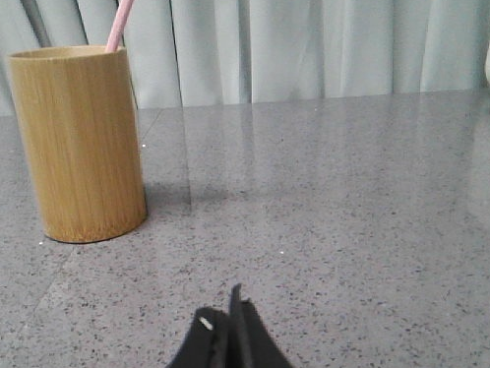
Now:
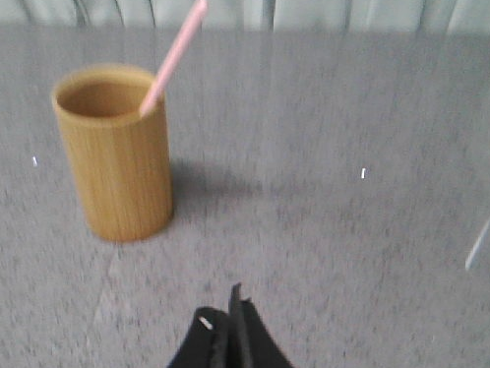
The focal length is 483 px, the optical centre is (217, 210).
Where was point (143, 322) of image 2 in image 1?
[100, 304]
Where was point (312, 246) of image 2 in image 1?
[308, 229]
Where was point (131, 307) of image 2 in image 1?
[87, 293]
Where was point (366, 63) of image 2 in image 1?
[346, 114]
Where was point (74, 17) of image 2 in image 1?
hidden
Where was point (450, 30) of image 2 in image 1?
[423, 92]
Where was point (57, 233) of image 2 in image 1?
[8, 242]
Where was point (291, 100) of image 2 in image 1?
[273, 139]
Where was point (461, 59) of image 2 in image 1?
[440, 106]
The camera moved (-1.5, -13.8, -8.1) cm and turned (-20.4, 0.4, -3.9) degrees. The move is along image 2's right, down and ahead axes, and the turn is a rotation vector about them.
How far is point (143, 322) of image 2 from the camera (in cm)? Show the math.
Same point in image 1: (100, 304)
Lens distortion: small
With the camera's turn undone = (100, 304) rotated by (20.4, -0.4, 3.9) degrees = (96, 122)
Shift in y = 122 - 322 = -200 px
Pixels from centre = 122 - 210 = -88 px
Depth = (focal length * move down - pixels from centre * move ahead) / shift = (483 * (-13.8) - (-88) * (-8.1)) / (-200) = (-6665.4 - 712.8) / (-200) = -7378.2 / (-200) = 36.9 cm
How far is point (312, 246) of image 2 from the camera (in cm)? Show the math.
Same point in image 1: (308, 229)
Lens distortion: small
With the camera's turn undone = (308, 229) rotated by (20.4, -0.4, 3.9) degrees = (313, 58)
Shift in y = 58 - 246 = -188 px
Pixels from centre = 58 - 210 = -152 px
Depth = (focal length * move down - pixels from centre * move ahead) / shift = (483 * (-13.8) - (-152) * (-8.1)) / (-188) = (-6665.4 - 1231.2) / (-188) = -7896.6 / (-188) = 42.0 cm
